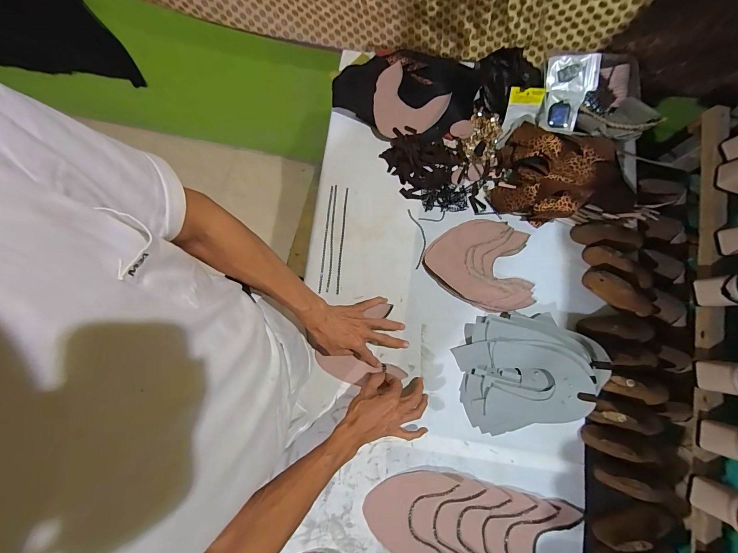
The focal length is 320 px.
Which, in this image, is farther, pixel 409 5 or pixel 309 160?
pixel 309 160

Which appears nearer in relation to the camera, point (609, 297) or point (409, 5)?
point (609, 297)

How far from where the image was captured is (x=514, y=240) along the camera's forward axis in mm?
661

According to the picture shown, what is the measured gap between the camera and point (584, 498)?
1.883ft

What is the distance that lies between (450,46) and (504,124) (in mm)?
307

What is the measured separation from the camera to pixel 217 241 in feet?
1.239

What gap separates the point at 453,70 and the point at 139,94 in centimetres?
134.3

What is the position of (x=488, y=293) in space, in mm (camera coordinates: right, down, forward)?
(241, 33, 636)

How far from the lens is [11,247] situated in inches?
6.18

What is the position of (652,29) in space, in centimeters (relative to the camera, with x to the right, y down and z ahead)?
(59.9, -52.3, 66.7)

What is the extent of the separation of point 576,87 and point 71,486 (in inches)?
36.46

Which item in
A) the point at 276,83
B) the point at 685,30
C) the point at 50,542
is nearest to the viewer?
the point at 50,542

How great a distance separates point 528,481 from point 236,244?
652mm

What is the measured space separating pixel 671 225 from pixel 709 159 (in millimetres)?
163

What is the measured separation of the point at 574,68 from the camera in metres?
0.664

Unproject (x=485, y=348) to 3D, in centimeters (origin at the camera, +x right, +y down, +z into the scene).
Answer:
(22.1, 13.7, 60.2)

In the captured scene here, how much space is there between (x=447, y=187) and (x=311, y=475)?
0.591 metres

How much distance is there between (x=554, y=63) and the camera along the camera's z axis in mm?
669

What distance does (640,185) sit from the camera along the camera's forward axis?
71.7 cm

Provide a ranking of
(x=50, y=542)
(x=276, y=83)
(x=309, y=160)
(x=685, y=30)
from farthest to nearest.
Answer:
(x=309, y=160), (x=276, y=83), (x=685, y=30), (x=50, y=542)

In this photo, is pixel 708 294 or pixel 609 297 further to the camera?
pixel 609 297

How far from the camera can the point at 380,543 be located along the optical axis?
57.4 centimetres

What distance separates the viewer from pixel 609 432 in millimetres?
587
